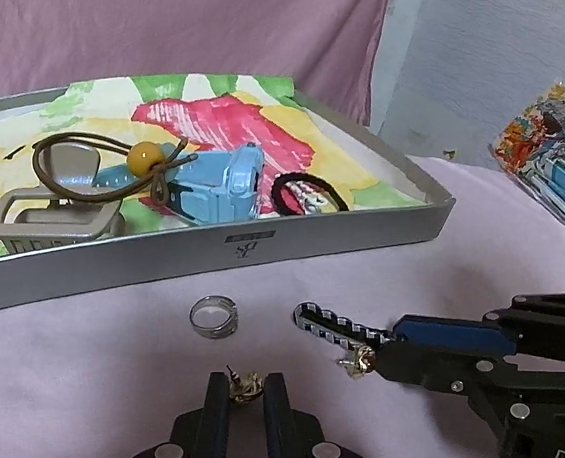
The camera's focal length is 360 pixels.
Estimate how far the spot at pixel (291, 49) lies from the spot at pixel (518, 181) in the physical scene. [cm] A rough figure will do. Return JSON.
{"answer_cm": 75}
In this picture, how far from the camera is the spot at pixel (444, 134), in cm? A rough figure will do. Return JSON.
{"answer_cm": 121}
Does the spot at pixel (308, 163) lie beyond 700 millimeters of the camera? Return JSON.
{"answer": false}
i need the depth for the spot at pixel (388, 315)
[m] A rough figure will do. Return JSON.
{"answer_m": 0.17}
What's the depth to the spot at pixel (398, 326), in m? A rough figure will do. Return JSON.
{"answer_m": 0.15}
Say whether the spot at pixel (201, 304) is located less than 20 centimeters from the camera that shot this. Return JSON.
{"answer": true}
